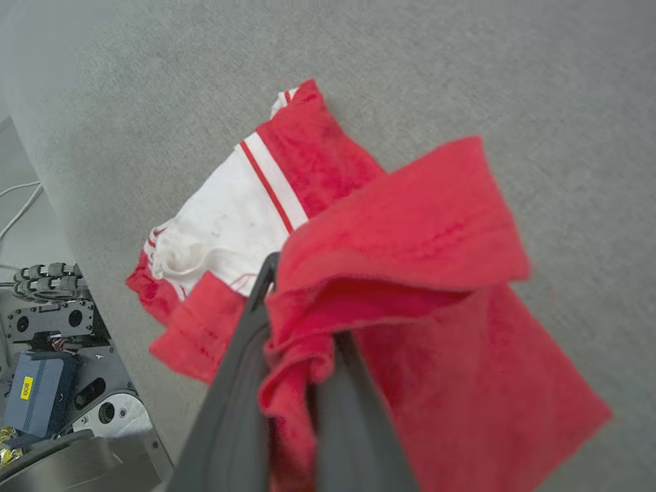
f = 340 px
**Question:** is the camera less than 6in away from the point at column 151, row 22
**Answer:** no

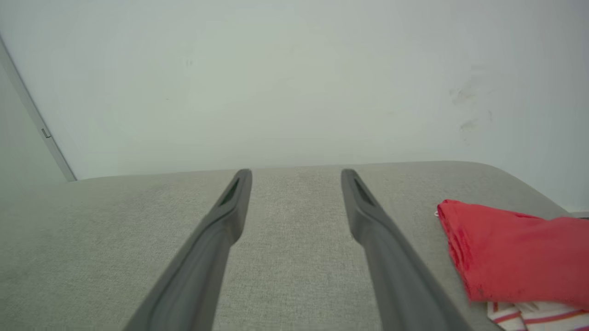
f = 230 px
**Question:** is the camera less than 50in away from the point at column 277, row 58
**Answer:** yes

